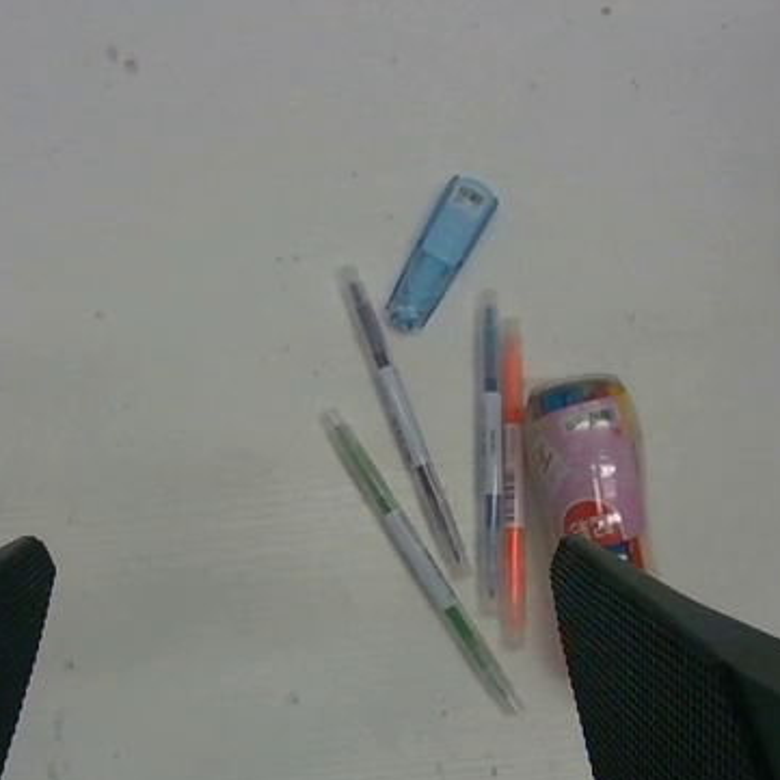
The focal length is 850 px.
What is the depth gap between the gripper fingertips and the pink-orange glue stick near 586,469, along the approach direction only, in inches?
5.8
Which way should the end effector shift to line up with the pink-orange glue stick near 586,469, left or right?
right
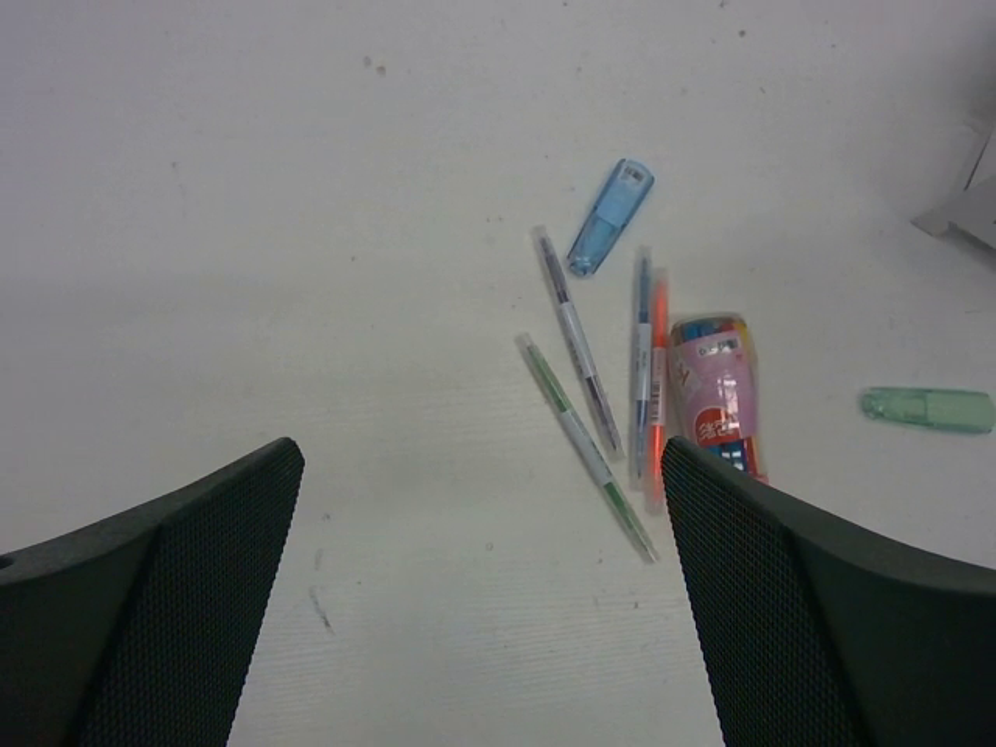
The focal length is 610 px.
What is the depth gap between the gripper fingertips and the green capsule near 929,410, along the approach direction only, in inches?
6.2
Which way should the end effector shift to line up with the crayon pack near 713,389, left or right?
right
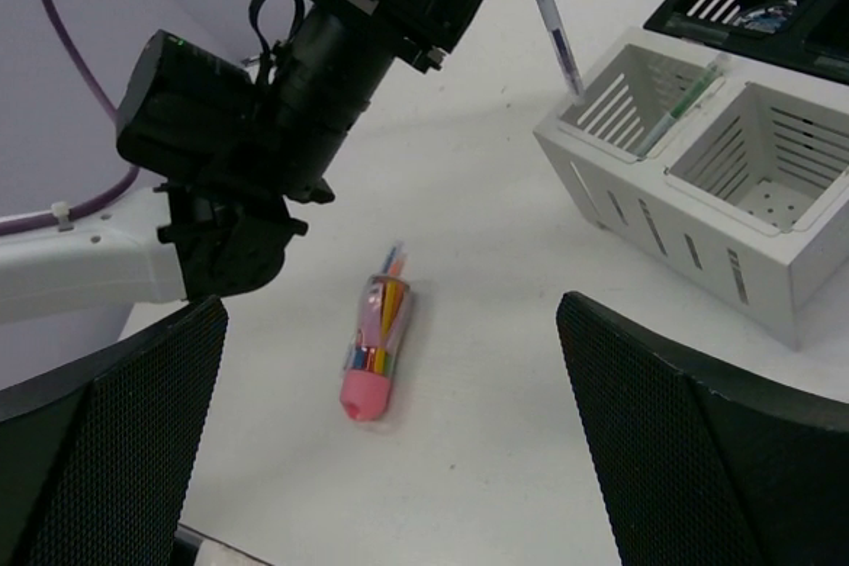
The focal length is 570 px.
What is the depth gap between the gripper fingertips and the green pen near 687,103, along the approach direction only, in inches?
8.6
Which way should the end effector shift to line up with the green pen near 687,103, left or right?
right
